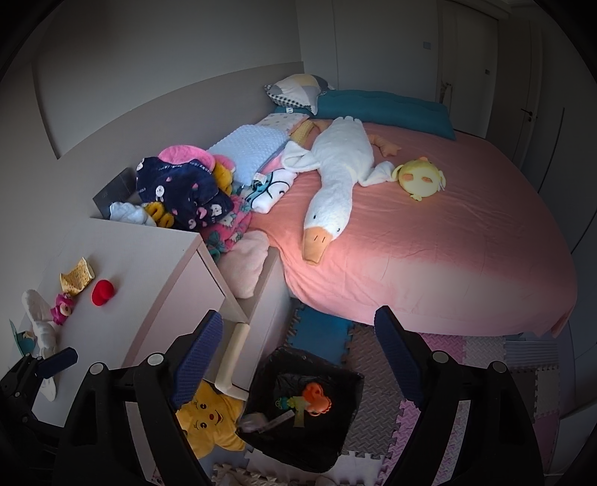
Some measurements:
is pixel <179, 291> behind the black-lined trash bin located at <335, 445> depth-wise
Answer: Nope
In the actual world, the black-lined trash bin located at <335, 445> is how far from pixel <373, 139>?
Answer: 1389 mm
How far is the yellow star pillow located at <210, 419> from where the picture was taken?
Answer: 648 mm
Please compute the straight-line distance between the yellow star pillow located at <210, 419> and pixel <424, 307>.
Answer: 905 mm
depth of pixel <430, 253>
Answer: 641 mm
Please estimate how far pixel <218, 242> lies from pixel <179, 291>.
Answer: 331 mm
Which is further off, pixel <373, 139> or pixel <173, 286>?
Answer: Pixel <373, 139>
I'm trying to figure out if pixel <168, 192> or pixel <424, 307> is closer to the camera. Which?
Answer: Pixel <168, 192>
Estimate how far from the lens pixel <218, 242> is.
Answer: 636 mm
